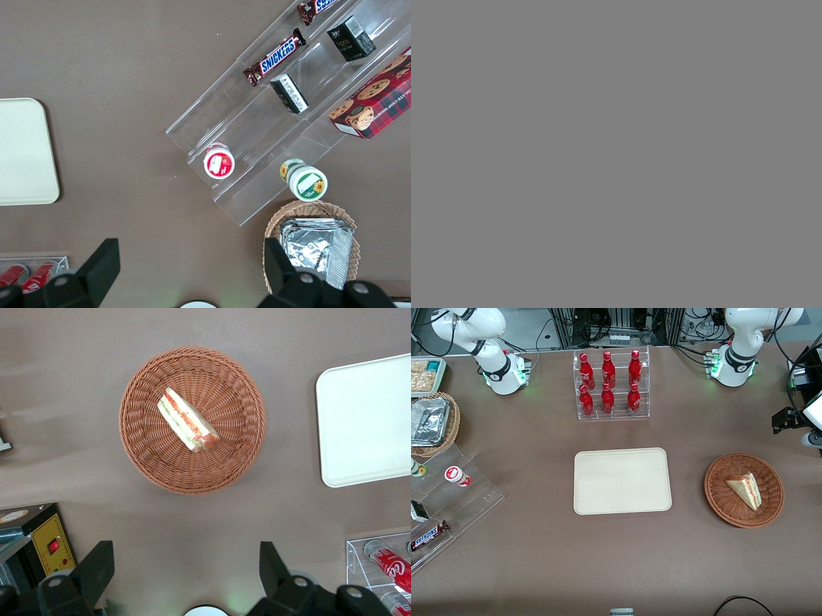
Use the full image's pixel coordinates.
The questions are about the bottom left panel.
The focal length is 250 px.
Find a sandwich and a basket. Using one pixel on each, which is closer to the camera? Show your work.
Sandwich: pixel (187, 428), depth ~ 44.3 cm
Basket: pixel (144, 446), depth ~ 54.4 cm
Compare the depths: 44.3 < 54.4
Answer: sandwich
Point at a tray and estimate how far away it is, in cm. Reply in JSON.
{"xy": [366, 423], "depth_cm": 54.8}
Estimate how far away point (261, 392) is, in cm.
53.3
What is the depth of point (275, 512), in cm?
61.0
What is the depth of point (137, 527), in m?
0.624
